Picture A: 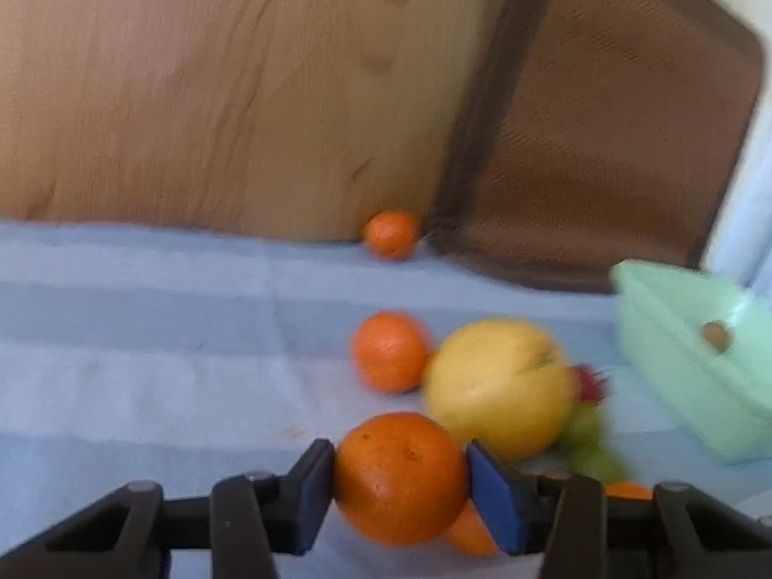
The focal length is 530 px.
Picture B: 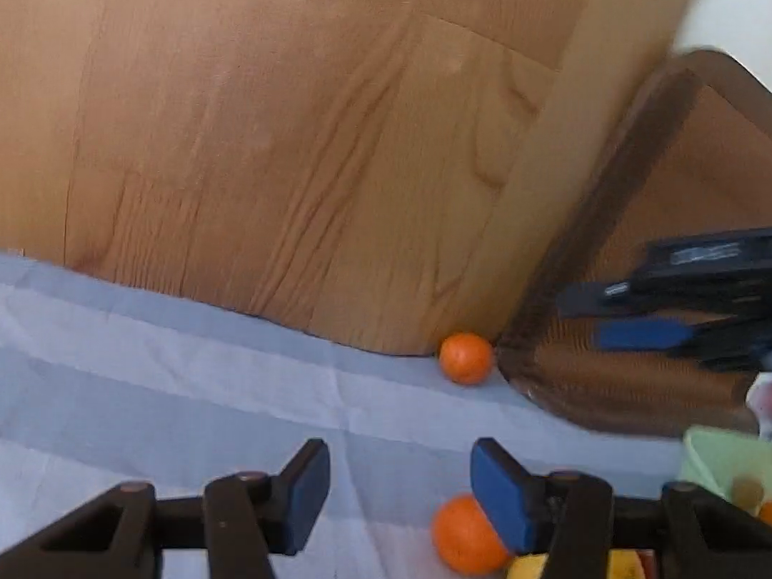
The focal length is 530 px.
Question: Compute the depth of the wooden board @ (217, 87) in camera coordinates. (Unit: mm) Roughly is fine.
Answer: 267 mm.

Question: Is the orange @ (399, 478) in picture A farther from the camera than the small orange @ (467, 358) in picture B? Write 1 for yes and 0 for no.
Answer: 0

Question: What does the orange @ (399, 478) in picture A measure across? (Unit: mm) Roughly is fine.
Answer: 35 mm.

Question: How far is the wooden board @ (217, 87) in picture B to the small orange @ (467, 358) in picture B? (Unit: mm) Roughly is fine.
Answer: 244 mm.

